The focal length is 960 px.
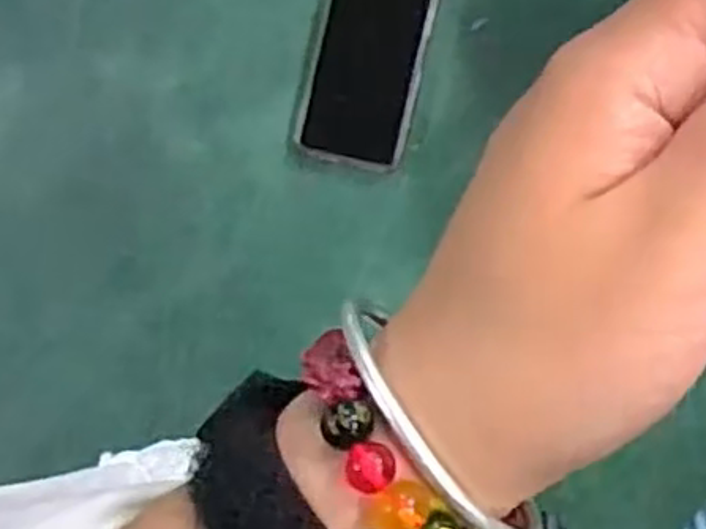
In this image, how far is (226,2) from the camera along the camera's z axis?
2.383 feet

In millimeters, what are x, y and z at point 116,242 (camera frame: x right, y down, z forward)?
(-173, -18, 754)

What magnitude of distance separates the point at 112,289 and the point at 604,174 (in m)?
0.631

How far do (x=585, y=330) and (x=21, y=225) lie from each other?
0.665 meters

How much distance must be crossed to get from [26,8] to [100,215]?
0.167 meters

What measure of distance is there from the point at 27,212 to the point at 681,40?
65.7 centimetres

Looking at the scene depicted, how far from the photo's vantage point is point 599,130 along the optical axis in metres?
0.178

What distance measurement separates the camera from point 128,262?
0.755 meters

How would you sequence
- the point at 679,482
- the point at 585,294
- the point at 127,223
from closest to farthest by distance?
the point at 585,294, the point at 679,482, the point at 127,223

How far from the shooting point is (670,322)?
6.70 inches

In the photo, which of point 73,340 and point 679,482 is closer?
point 679,482

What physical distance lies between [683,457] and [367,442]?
0.540 m

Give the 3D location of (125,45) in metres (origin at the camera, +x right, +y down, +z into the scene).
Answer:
(-0.166, -0.164, 0.742)

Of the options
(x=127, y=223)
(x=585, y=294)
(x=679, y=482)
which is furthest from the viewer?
(x=127, y=223)

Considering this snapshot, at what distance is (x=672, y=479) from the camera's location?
2.186ft

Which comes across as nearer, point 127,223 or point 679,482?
point 679,482

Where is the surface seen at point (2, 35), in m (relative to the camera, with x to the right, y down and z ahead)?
(-0.260, -0.173, 0.765)

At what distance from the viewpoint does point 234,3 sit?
2.381ft

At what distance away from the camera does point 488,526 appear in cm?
19.3

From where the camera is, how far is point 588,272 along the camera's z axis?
16.8cm

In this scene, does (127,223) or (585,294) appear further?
(127,223)

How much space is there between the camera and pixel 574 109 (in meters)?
0.182

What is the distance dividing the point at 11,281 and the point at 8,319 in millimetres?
29
